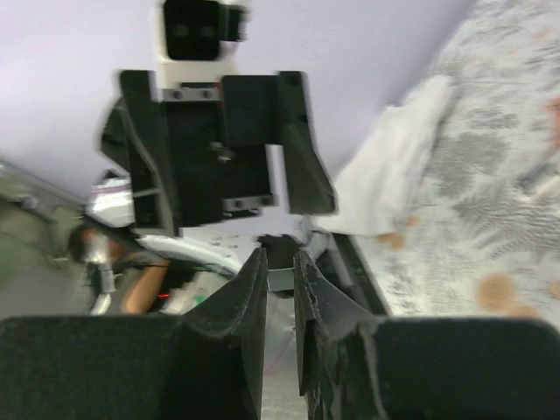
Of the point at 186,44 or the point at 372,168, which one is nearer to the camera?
the point at 186,44

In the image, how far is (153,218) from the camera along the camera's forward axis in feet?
0.685

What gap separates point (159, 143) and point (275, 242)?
351 millimetres

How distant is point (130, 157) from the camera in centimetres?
21.0

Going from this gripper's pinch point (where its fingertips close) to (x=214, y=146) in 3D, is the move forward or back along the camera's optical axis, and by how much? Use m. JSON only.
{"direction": "forward", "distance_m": 0.083}

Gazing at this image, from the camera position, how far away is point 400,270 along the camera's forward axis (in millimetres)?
470

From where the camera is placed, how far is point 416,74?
28.98 inches

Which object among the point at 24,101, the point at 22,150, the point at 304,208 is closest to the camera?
the point at 304,208

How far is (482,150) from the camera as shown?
445mm

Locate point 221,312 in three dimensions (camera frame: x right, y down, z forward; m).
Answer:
(-0.014, 0.023, 0.078)

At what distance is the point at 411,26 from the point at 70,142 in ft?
2.516

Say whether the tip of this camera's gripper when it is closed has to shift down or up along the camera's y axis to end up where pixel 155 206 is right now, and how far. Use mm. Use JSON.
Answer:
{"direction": "up", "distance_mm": 23}

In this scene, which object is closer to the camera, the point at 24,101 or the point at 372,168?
the point at 372,168

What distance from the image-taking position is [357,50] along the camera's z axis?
27.87 inches

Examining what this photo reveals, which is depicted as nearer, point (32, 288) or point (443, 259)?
point (443, 259)

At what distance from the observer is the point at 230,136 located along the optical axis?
0.227 metres

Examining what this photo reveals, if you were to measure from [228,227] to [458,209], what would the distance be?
328 millimetres

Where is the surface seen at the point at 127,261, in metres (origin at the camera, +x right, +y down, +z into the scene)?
(-0.354, 0.107, 0.775)

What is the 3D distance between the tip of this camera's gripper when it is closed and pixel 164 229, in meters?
0.059

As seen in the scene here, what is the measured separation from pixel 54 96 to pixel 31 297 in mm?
751

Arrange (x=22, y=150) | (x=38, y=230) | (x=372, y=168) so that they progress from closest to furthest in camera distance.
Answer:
(x=372, y=168)
(x=22, y=150)
(x=38, y=230)

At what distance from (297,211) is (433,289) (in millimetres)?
267

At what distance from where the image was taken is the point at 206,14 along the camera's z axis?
225 millimetres

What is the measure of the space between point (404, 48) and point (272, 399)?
0.730 m

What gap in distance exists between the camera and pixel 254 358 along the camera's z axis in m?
0.077

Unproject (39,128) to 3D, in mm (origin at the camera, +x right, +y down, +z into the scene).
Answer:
(-523, -184, 727)

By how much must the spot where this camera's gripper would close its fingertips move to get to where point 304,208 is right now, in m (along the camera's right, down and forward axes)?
(0.014, -0.022, 0.057)
